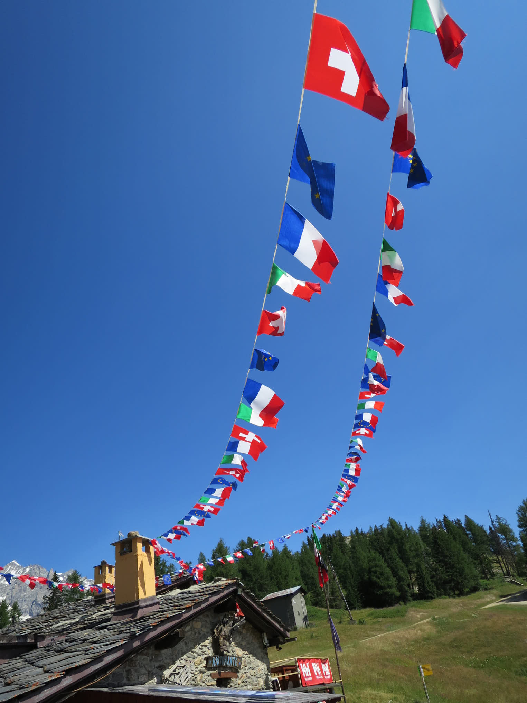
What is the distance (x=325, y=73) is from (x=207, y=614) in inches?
425

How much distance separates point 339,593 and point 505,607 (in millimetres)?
27030

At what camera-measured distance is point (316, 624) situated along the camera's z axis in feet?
142

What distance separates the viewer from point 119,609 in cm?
963

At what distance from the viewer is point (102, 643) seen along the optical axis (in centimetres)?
730

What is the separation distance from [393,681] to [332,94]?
26.1m

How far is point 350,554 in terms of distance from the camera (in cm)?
6888

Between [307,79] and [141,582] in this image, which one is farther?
[141,582]

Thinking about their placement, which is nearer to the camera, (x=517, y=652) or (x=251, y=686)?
(x=251, y=686)

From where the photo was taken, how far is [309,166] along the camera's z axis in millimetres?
5199

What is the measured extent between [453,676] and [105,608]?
19812mm

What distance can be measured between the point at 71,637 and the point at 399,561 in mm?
59959

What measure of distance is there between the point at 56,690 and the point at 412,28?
9653mm

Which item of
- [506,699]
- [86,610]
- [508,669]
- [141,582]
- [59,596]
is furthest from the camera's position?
[59,596]

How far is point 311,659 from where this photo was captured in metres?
13.1

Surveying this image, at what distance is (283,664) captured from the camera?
50.3 feet

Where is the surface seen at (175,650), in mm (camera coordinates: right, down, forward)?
(-1818, 6165, 8203)

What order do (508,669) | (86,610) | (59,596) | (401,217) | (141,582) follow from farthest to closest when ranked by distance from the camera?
(59,596)
(508,669)
(86,610)
(141,582)
(401,217)

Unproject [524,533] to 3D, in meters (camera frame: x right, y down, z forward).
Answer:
(40.42, 28.07, 61.53)

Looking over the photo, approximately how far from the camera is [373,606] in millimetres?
55656

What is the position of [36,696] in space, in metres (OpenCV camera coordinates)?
(-3.12, 4.75, 5.48)

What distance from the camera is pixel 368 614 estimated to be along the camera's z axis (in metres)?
49.0
